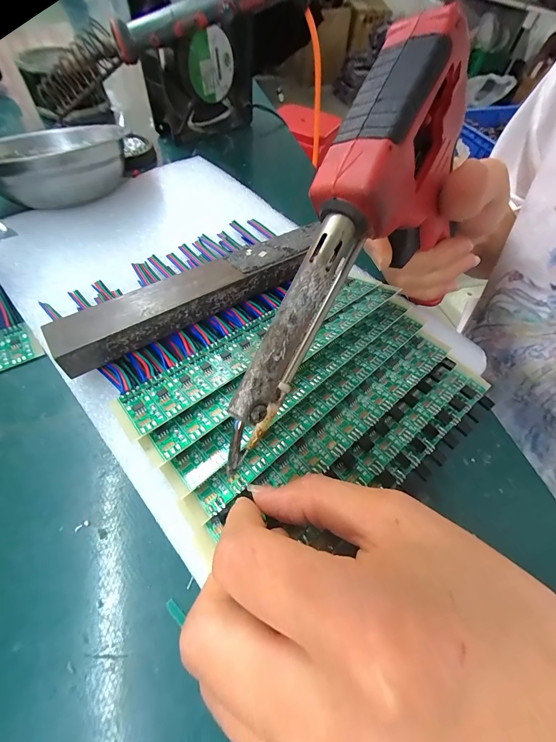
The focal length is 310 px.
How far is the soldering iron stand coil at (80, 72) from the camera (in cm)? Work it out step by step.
Edge pixels: (113, 31), (49, 111)
True span: about 9.4 cm
Apparent span = sqrt((113 - 49)^2 + (111 - 31)^2) = 102 px
Distance = focal length * true span / apparent span = 310 * 9.4 / 102 = 28.6 cm
